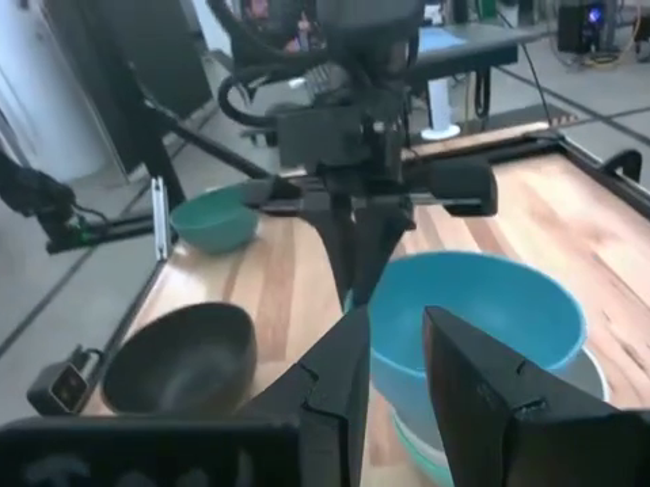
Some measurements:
If the photo were rotated 180 degrees, which side would the cyan-blue bowl near [494, 292] end up on, right or left?
Left.
Would the black bowl near [181, 371] get closer to the centre if the camera's view shifted left?
Yes.
Swinging the camera right or left would put the cyan-blue bowl near [494, 292] farther from the centre of view. Which is it?
Left.
